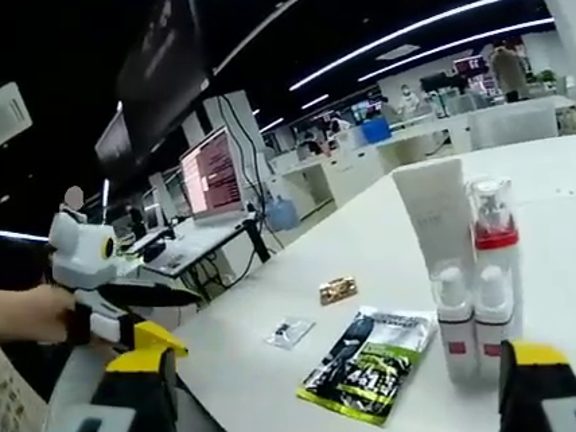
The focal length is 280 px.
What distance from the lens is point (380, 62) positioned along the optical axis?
181.11 inches

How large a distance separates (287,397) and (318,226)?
0.608m

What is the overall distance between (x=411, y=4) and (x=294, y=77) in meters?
2.537

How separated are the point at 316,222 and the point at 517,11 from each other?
5.083 metres

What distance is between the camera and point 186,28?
0.485m

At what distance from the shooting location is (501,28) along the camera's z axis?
3071 mm

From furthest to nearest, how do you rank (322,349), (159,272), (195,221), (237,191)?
(195,221) > (237,191) > (159,272) > (322,349)

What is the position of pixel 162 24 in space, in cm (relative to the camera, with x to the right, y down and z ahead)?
(-34.0, -47.1, 53.9)

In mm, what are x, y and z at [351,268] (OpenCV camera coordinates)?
(116, 97, 504)

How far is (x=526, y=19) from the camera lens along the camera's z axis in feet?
8.603

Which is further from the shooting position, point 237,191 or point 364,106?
point 364,106

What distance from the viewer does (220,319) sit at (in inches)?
21.14

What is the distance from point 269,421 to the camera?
24.4cm

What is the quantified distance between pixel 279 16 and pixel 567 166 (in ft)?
11.142

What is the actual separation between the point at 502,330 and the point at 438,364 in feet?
0.341

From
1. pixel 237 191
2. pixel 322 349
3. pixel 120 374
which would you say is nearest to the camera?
pixel 120 374

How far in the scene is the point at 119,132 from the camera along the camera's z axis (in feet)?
4.320

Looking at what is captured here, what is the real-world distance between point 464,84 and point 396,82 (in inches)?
54.29

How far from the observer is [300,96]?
16.785 ft

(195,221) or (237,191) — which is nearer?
(237,191)

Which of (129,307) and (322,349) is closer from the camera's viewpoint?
(129,307)

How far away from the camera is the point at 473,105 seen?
292.8 cm

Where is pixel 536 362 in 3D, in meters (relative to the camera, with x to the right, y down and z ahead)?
(0.076, 0.047, 0.054)
